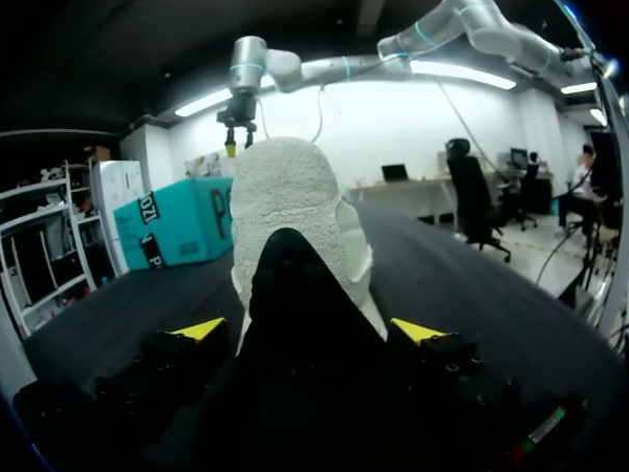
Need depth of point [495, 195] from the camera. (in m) It's 2.73 m away.
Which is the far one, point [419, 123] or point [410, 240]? My answer is point [419, 123].
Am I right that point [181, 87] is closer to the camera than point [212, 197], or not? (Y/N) N
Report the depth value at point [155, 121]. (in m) Looks like 2.66 m.
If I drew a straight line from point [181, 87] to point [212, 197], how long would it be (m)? That's roughly 3.55 m.
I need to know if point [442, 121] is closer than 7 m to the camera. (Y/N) Y
